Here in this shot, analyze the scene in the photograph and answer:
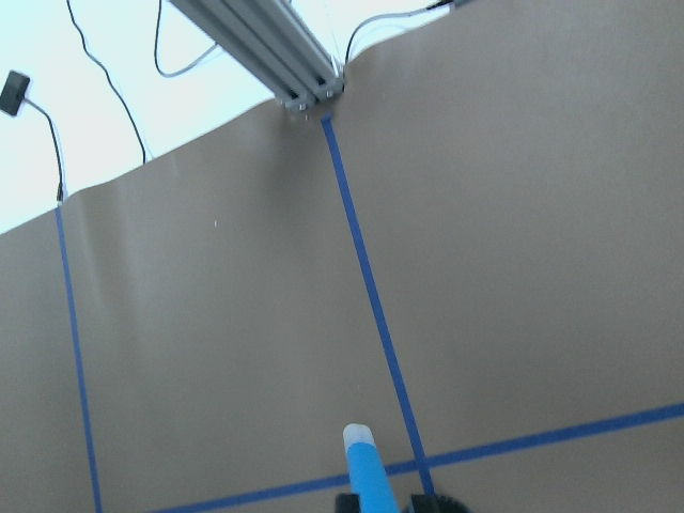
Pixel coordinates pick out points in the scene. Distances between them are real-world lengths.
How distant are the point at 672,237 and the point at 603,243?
4.9 centimetres

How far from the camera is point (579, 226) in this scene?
1.365 feet

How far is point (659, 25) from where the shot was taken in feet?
1.351

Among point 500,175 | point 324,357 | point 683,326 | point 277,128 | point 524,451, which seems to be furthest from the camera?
point 277,128

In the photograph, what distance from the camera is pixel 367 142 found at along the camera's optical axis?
1.629 feet

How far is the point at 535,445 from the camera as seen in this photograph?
0.409 meters

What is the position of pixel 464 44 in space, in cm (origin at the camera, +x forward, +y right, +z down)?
(47.2, 11.7, -20.2)

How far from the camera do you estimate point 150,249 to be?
59.9 cm

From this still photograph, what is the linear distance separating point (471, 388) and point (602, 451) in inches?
4.30

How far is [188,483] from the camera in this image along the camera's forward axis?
0.543 meters

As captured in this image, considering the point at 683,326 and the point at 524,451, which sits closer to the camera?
the point at 683,326

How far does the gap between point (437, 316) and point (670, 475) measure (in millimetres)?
211

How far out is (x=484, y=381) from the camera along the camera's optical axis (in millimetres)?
430

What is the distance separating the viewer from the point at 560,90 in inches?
17.08

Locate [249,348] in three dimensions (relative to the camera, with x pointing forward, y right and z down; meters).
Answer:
(0.529, -0.099, 0.101)

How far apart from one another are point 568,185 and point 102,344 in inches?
21.92

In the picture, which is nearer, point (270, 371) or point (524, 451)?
point (524, 451)

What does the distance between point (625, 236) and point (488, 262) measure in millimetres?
110

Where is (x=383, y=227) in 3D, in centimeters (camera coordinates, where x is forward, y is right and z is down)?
(48.2, 4.0, -2.7)

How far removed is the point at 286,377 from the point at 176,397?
14.5cm

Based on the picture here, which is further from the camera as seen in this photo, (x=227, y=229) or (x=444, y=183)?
(x=227, y=229)

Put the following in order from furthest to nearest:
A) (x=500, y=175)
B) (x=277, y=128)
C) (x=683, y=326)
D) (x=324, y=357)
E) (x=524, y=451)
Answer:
(x=277, y=128) → (x=324, y=357) → (x=500, y=175) → (x=524, y=451) → (x=683, y=326)

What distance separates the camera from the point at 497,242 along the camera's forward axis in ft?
1.445
